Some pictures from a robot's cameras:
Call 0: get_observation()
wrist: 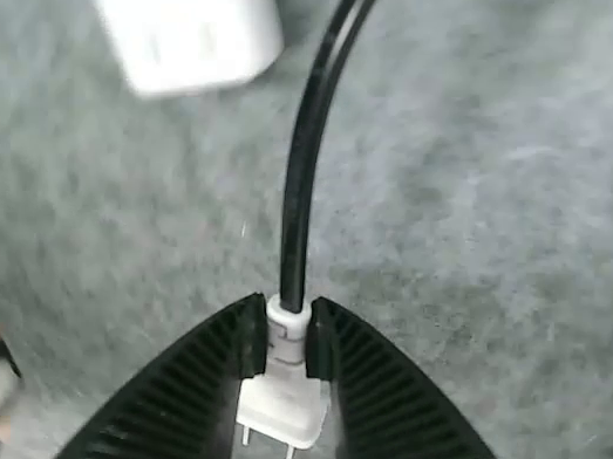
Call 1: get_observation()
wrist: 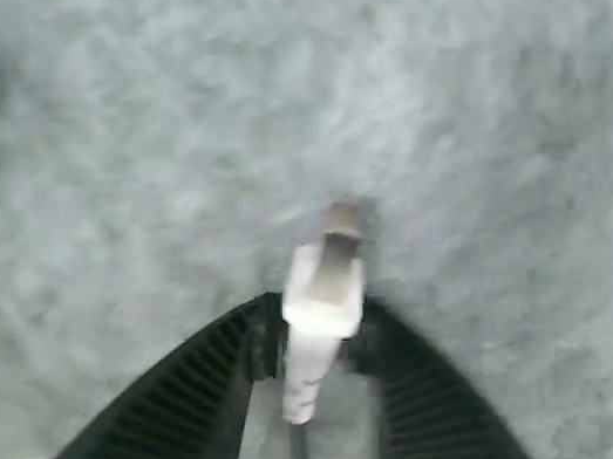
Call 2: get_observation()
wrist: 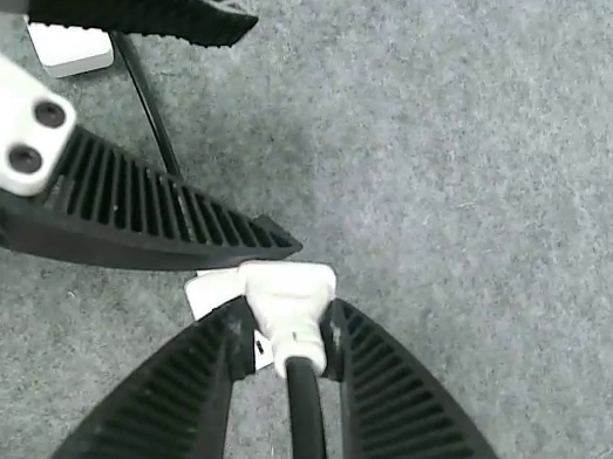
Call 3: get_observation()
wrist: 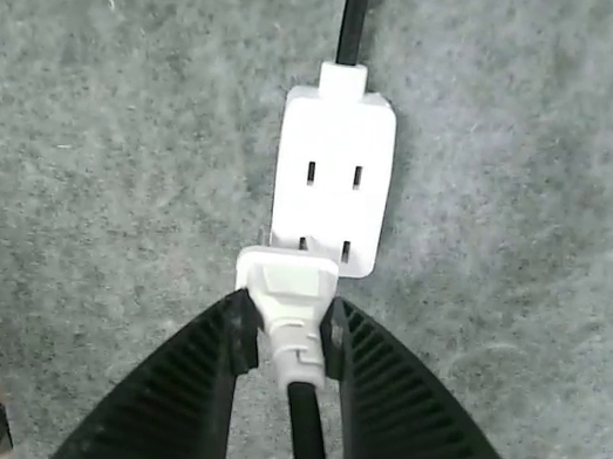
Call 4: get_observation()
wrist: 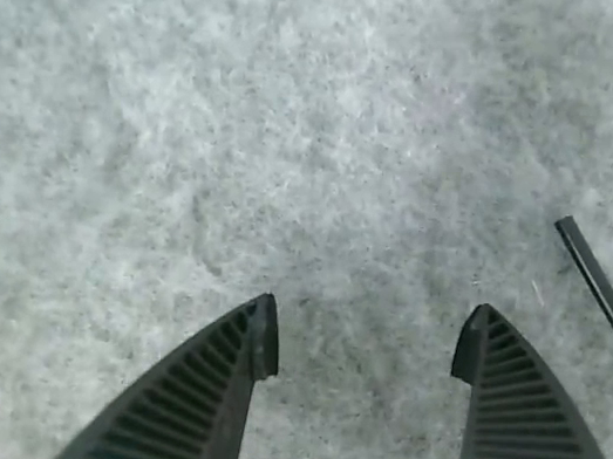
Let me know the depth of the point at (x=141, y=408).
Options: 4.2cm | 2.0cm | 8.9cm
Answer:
8.9cm
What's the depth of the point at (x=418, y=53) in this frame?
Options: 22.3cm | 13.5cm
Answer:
13.5cm
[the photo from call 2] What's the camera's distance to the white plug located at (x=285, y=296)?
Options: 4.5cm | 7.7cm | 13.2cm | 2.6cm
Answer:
13.2cm
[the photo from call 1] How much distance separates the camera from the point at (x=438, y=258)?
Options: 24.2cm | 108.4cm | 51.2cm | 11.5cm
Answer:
11.5cm
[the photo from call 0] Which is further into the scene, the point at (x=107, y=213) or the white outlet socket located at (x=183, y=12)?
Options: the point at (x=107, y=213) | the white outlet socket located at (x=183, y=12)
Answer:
the point at (x=107, y=213)
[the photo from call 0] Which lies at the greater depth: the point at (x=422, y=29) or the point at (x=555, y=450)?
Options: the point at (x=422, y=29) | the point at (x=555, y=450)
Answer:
the point at (x=555, y=450)
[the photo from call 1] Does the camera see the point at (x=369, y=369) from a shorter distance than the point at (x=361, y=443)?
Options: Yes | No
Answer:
Yes
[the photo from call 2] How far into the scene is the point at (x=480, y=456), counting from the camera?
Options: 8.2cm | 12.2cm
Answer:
8.2cm
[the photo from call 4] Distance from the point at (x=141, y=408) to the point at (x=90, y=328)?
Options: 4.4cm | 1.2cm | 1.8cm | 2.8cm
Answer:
4.4cm
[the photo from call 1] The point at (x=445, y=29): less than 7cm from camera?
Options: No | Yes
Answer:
No
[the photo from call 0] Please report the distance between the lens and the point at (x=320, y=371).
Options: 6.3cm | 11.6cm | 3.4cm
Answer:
11.6cm
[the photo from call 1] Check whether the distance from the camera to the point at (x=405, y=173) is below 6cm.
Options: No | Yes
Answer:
No
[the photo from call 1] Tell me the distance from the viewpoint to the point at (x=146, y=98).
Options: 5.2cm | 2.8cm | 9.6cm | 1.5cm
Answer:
9.6cm
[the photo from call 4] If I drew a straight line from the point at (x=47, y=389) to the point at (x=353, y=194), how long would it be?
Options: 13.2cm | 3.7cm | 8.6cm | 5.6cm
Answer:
8.6cm
